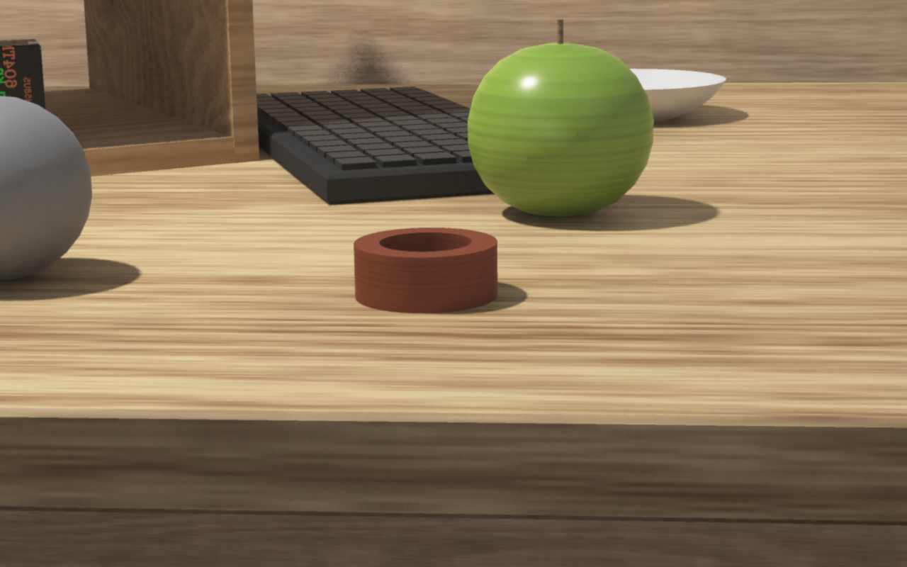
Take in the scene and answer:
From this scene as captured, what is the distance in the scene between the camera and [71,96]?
1.024 metres

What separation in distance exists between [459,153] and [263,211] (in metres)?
0.102

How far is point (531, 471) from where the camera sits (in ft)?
1.415

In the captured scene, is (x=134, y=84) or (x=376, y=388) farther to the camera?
(x=134, y=84)

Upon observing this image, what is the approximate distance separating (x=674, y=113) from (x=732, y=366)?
51.0cm

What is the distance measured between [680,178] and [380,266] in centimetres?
28.3

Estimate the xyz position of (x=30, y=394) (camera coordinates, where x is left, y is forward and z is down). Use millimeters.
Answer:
(119, 452, 31)

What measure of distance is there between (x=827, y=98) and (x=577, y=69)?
0.463 meters

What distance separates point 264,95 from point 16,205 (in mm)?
443

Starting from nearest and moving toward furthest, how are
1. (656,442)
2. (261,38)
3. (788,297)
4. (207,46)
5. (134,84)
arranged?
(656,442) → (788,297) → (207,46) → (134,84) → (261,38)

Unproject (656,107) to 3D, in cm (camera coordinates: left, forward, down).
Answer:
(-11.9, 94.8, -10.4)

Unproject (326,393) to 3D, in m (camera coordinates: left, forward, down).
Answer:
(0.036, 0.450, 0.031)

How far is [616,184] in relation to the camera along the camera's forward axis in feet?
2.187

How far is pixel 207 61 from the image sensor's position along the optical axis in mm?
861

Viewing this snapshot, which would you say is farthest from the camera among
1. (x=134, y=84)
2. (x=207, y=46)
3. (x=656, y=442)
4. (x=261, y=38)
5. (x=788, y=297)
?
(x=261, y=38)

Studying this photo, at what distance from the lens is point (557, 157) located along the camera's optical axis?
0.652 meters

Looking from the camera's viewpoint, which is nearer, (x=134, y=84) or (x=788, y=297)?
(x=788, y=297)

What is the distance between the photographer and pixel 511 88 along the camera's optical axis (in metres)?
0.659

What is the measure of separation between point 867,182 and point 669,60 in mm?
559

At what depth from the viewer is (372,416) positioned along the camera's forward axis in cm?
43.2

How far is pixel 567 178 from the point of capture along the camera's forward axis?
0.656 m

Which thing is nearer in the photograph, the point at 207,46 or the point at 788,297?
the point at 788,297

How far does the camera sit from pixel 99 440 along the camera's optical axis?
43.9cm
